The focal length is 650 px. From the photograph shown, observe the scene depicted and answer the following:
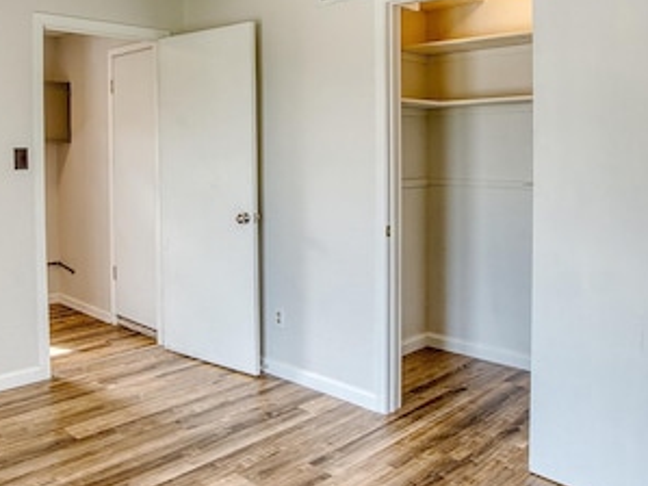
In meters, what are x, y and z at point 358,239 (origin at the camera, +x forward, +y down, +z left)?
(3.44, -0.03, -0.17)

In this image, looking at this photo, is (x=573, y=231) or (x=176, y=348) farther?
(x=176, y=348)

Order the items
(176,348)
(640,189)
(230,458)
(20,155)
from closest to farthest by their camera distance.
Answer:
(640,189) < (230,458) < (20,155) < (176,348)

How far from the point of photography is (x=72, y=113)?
17.1 ft

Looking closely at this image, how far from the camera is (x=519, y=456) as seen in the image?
3.04 meters

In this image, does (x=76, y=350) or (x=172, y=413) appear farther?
(x=76, y=350)

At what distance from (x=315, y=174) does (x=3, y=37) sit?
188cm

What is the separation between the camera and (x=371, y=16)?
3.20 metres

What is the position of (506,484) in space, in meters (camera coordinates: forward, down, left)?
(2.80, 0.94, -0.71)

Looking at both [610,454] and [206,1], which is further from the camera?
[206,1]

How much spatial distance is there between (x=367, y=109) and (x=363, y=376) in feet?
4.53

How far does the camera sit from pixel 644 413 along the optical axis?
2552 mm

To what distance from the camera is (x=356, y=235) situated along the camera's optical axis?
3443mm

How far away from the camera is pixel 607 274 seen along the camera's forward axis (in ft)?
8.42

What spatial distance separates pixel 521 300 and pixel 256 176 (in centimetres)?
177

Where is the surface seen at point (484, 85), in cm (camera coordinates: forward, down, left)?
(412, -101, -101)

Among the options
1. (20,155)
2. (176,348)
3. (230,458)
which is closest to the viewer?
(230,458)

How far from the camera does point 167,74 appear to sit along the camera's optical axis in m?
4.08

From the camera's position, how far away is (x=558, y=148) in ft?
8.59

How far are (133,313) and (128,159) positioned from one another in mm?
1139

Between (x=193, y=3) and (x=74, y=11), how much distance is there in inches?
32.2

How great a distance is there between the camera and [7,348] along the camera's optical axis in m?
3.64

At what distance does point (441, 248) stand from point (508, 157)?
0.76 metres
